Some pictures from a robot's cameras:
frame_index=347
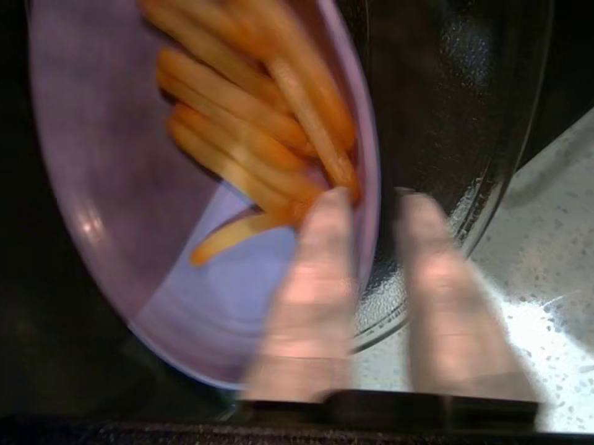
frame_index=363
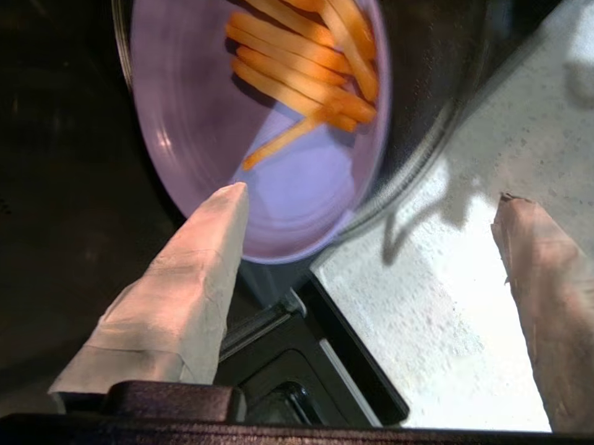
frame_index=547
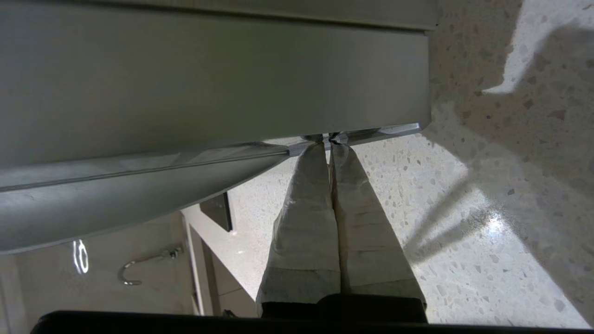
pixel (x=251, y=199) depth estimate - 36cm.
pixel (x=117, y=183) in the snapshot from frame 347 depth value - 21cm.
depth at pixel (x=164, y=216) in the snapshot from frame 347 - 21cm.
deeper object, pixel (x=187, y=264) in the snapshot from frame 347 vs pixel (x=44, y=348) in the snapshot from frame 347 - Pixel (x=44, y=348) in the snapshot from frame 347.
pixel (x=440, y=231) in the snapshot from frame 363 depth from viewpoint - 26cm.
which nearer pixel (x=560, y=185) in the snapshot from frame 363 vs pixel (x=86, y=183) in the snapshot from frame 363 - Pixel (x=560, y=185) in the snapshot from frame 363.
